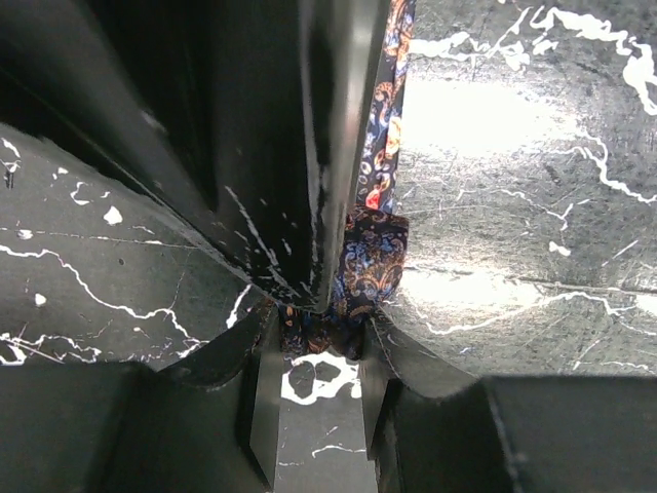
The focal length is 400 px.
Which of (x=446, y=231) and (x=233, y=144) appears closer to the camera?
(x=233, y=144)

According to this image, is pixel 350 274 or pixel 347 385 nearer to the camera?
pixel 350 274

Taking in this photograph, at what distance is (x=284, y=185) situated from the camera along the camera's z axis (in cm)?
6.5

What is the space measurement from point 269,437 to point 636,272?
14.6cm

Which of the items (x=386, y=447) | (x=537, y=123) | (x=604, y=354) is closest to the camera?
(x=386, y=447)

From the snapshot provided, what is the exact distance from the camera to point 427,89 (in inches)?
5.26

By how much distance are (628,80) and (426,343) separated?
0.115m

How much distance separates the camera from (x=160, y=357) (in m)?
0.164

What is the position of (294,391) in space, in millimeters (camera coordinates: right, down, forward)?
(-15, 59, 167)

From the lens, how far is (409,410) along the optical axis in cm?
6.1

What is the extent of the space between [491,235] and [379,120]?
61 mm

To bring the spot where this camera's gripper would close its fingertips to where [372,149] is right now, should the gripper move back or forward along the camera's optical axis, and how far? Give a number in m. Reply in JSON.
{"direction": "back", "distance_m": 0.023}

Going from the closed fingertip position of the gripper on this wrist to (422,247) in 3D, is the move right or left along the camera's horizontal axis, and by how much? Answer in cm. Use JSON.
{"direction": "right", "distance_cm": 3.6}

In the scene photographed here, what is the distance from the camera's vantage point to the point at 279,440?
0.174 metres

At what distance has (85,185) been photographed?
0.145m

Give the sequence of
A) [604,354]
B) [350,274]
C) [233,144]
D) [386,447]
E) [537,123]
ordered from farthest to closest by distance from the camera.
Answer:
[604,354] → [537,123] → [350,274] → [386,447] → [233,144]

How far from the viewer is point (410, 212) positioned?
0.145 m

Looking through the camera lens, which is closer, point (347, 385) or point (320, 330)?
point (320, 330)

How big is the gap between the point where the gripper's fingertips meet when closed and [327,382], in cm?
3.9

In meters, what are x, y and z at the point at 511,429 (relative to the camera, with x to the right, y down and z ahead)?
(0.016, 0.016, 0.036)

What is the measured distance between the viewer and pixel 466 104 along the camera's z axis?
0.135 meters

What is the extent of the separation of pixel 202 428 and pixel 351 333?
0.072 m

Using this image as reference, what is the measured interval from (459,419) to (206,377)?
0.044 metres

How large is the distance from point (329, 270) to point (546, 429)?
56mm

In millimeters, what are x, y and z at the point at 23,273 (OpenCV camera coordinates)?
(-121, 9, 156)

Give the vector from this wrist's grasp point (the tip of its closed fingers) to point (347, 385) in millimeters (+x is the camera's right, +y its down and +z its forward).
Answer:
(9, 37, 16)

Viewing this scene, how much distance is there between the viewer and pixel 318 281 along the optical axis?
0.086 metres
